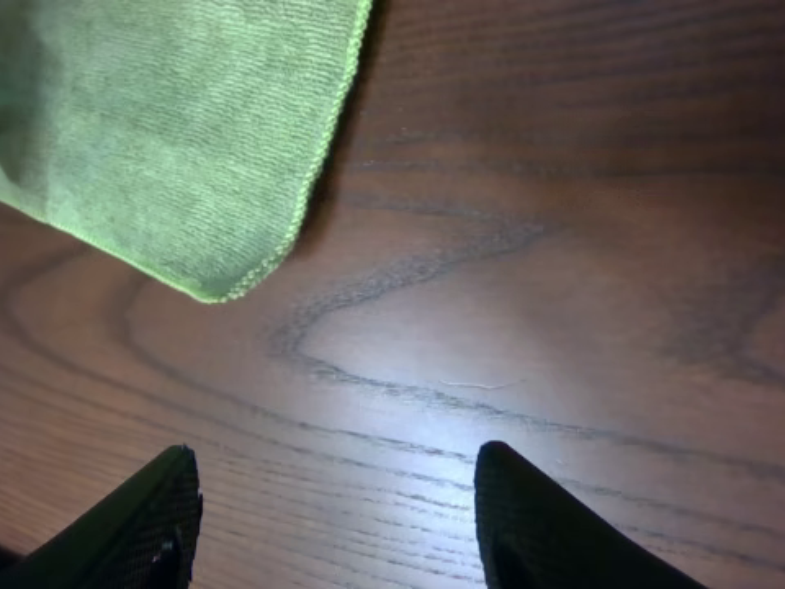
Query: Which way and how far, horizontally and vertically, to line the fingers up with the cloth at (154, 103) in mm?
Result: 72 millimetres left and 52 millimetres up.
Query: Approach-axis distance from fingertips to the cloth at (154, 103), please. [mm]
Result: 155 millimetres.
